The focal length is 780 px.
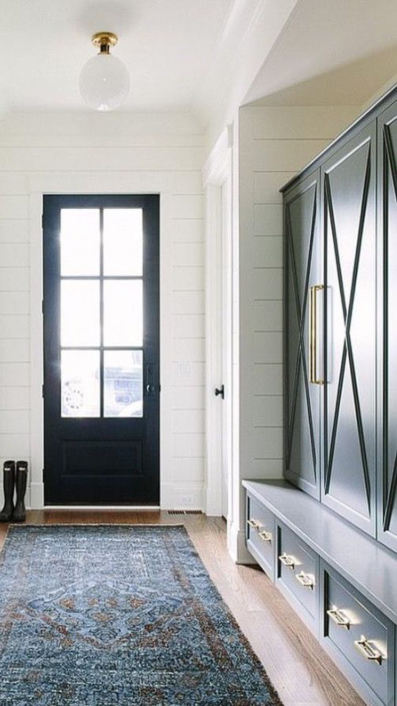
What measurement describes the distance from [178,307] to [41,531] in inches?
68.8

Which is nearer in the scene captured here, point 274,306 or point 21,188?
point 274,306

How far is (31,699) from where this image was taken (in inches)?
95.4

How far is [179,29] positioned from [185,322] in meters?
2.06

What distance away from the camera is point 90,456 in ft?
17.9

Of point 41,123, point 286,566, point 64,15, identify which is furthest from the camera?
point 41,123

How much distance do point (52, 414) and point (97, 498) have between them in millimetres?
663

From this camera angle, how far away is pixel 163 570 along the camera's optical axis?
389 centimetres

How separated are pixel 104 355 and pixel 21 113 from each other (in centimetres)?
172

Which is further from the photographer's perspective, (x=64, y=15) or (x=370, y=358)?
(x=64, y=15)

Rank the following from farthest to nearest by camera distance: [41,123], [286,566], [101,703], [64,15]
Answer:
[41,123], [64,15], [286,566], [101,703]

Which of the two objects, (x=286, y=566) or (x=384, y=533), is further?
(x=286, y=566)

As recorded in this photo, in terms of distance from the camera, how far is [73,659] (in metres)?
2.75

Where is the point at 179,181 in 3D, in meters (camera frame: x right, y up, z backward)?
(-0.13, 1.18, -5.42)

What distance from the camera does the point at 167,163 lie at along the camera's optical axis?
541 centimetres

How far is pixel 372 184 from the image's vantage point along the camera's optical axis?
2.68 meters

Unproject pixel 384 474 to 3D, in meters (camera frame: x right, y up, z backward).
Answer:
(0.61, -0.40, -2.56)

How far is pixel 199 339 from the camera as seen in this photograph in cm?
542

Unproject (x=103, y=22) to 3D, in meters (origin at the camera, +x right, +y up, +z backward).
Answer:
(-0.46, 1.61, -3.82)

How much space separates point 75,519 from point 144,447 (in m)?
0.70

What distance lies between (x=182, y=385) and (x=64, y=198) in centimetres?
153

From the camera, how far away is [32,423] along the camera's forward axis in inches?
212

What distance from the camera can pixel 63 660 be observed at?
274 cm
